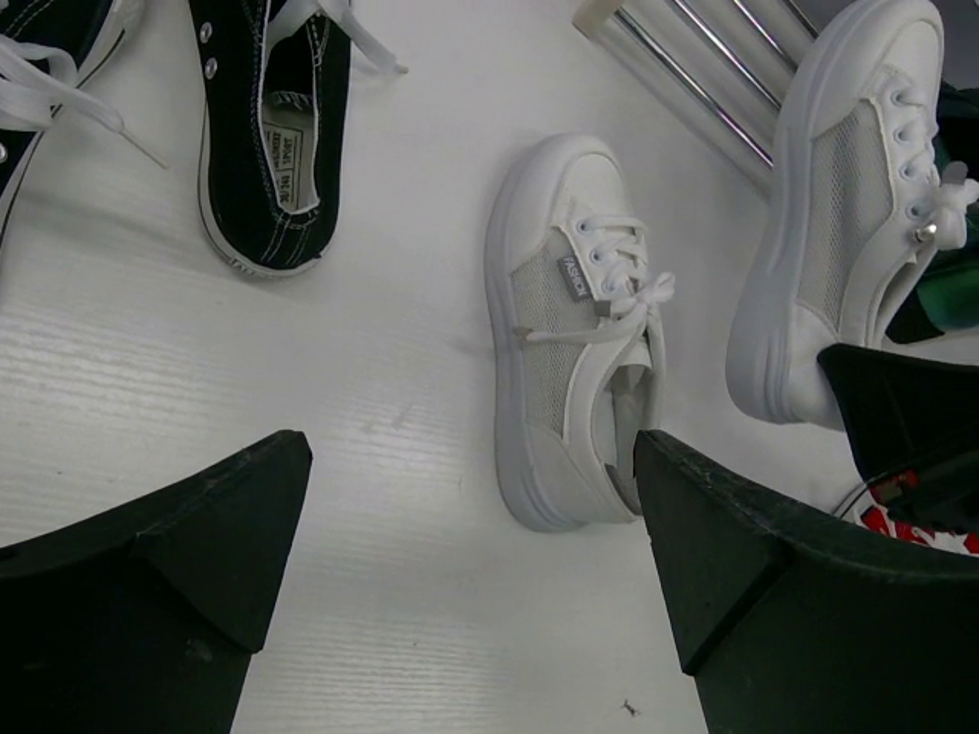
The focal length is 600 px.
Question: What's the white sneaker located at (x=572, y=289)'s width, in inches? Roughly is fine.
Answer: 4 inches.

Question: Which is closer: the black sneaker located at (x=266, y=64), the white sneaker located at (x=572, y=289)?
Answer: The black sneaker.

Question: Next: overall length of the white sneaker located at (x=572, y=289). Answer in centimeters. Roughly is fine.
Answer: 23 centimeters.

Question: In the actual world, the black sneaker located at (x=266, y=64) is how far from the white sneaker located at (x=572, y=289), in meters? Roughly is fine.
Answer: 0.18 meters.

